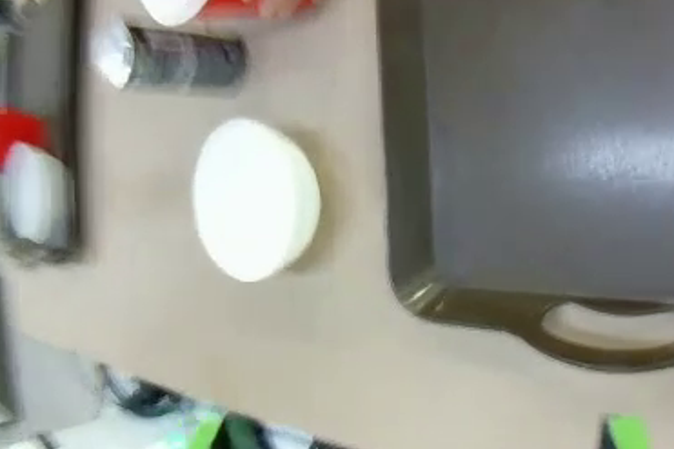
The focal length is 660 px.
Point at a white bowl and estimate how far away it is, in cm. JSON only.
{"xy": [257, 184], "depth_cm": 46.2}
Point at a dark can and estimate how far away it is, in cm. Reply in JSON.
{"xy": [131, 55], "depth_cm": 43.5}
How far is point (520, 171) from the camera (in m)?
0.38
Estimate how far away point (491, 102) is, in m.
0.38
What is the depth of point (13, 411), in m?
3.54
